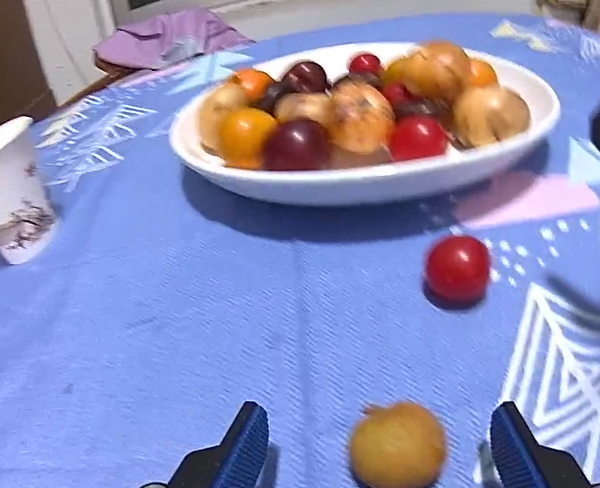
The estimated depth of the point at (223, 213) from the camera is 25 cm.
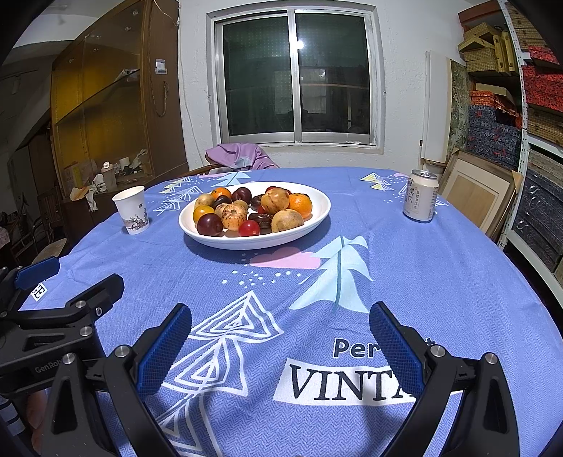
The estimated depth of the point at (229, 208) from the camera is 32 cm.
